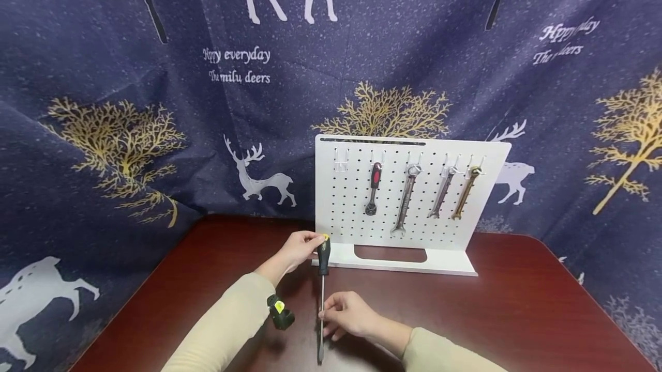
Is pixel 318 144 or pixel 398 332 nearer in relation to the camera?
pixel 398 332

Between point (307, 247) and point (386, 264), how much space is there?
0.223m

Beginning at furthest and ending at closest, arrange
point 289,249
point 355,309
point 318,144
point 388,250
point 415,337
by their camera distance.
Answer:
point 388,250 → point 318,144 → point 289,249 → point 355,309 → point 415,337

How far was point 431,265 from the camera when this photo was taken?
0.597 metres

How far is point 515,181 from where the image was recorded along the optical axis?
0.618 m

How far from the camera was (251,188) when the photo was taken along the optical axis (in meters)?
0.612

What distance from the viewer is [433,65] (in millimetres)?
453

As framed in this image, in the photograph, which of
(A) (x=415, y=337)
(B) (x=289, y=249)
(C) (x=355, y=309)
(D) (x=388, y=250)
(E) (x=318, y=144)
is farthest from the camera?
(D) (x=388, y=250)

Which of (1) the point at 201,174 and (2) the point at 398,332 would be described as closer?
(2) the point at 398,332

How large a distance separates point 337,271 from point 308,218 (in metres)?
0.199

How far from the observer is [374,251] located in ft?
2.175

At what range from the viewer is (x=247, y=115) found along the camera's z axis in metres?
0.491

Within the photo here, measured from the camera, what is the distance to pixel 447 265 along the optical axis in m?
0.602

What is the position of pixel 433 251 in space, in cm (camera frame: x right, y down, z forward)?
(26.6, 19.2, 64.0)

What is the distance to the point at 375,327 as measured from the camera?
0.377 metres

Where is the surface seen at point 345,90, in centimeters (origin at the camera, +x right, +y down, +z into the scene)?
(2.4, -19.6, 44.6)

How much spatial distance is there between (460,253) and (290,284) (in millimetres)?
441

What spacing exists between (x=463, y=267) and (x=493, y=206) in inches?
8.27

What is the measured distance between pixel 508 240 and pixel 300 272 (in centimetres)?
59.7

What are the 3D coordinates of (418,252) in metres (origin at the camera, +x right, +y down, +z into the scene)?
(0.226, 0.194, 0.640)

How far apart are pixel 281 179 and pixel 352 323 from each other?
38.7 centimetres

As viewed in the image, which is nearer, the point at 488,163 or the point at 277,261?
the point at 277,261

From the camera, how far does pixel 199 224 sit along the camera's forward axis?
72.3 cm
